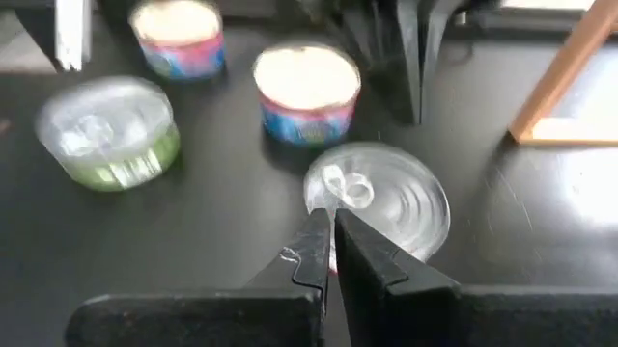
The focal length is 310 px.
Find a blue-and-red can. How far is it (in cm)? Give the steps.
Pixel: (177, 24)
Edge pixels: (138, 40), (222, 40)
Span in pixels = 222 - 138 = 84 px
Physical span ~ 8.0 cm
Depth = focal length * physical span / span in pixels = 310 * 8.0 / 84 = 29.5 cm
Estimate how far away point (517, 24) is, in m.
0.42
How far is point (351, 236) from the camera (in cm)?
8.2
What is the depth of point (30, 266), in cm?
18.9
